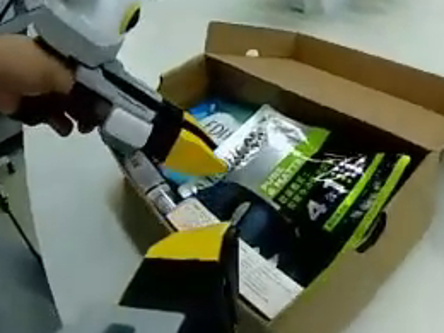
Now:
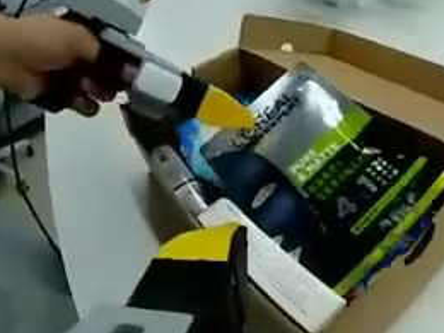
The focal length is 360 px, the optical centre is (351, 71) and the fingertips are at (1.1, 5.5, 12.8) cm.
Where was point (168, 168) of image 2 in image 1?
[140, 172]
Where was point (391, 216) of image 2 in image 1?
[357, 211]
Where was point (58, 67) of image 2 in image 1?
[36, 94]
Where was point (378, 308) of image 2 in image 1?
[337, 295]
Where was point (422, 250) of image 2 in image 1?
[376, 239]
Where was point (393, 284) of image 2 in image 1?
[349, 272]
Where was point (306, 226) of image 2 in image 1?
[280, 234]
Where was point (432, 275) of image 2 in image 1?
[396, 267]
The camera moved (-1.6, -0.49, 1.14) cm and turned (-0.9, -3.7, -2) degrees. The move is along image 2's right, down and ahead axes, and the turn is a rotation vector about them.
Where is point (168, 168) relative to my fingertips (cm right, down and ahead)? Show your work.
In image 1: (140, 172)
Lens distortion: too large to triangulate
Depth ≈ 30.6 cm
Right of the camera ≈ -17.6 cm
Down from the camera ≈ 9.3 cm
From the fingertips = (right, down, depth) − fingertips = (-17.6, 9.3, 30.6) − (1.1, 5.5, 12.8) = (-18.7, 3.8, 17.8) cm
Between the fingers? no
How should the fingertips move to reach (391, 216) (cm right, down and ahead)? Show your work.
In image 1: (357, 211)
Lens distortion: too large to triangulate
Depth ≈ 22.1 cm
Right of the camera ≈ 2.7 cm
Down from the camera ≈ 9.5 cm
From the fingertips = (right, down, depth) − fingertips = (2.7, 9.5, 22.1) − (1.1, 5.5, 12.8) = (1.6, 4.0, 9.3) cm
Between the fingers? no
